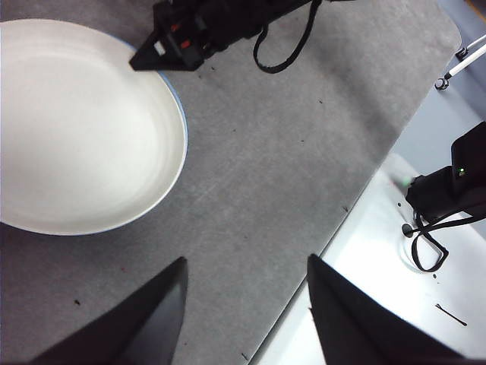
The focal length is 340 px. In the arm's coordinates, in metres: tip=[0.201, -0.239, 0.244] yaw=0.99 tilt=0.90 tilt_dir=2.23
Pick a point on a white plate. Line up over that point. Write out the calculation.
White plate: pixel (77, 137)
Spot straight below the gripper: (156, 323)
Gap right in the picture ≈ -0.092 m
Gap up in the picture ≈ 0.148 m
Picture right, in the arm's axes = (cos(yaw), sin(yaw)) = (cos(0.99), sin(0.99)) = (0.549, 0.836)
Picture up, in the arm's axes = (-sin(yaw), cos(yaw)) = (-0.836, 0.549)
Move = gap right × picture right + gap up × picture up = -0.092 × (0.549, 0.836) + 0.148 × (-0.836, 0.549) = (-0.174, 0.004) m
Target = tip + move = (0.201, -0.239) + (-0.174, 0.004) = (0.027, -0.235) m
Length of the move = √((-0.174)² + 0.004²) = 0.174 m
Already lined up (within 0.02 m)? 0.174 ≥ 0.02, so no
